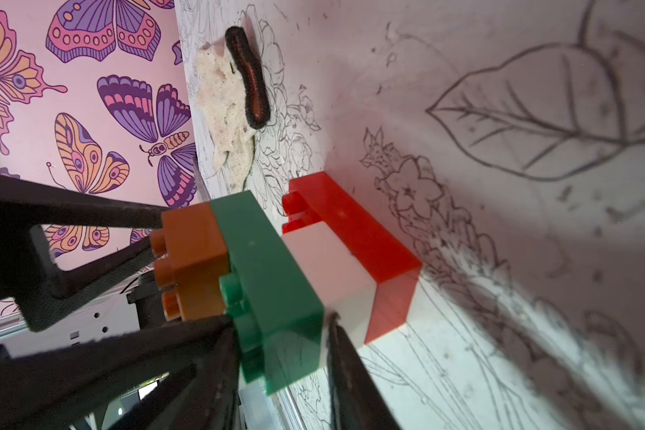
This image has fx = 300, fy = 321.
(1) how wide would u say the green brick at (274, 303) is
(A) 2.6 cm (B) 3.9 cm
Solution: (A)
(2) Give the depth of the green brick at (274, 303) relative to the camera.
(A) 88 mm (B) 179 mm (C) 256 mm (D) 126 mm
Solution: (A)
